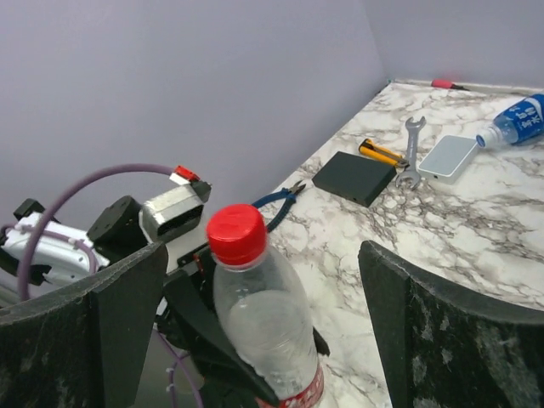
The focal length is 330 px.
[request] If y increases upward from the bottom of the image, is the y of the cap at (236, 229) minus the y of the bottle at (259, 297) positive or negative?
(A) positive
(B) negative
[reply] A
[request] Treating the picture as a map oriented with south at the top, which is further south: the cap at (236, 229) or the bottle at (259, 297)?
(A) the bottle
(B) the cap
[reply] B
